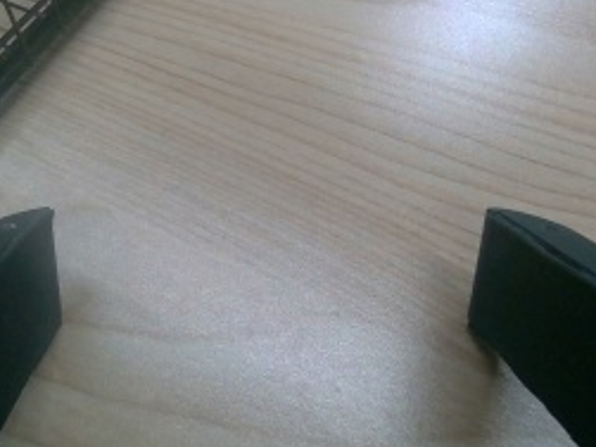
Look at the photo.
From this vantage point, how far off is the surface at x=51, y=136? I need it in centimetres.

11.4 centimetres.

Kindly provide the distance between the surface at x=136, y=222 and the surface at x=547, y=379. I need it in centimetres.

approx 7.8 centimetres

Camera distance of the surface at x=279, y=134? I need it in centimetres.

It's 12.2 centimetres away.

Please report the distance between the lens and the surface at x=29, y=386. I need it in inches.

It's 3.5 inches away.

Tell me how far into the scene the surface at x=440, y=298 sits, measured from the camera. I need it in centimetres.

The surface at x=440, y=298 sits about 10.8 centimetres away.

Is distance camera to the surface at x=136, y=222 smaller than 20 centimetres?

Yes.

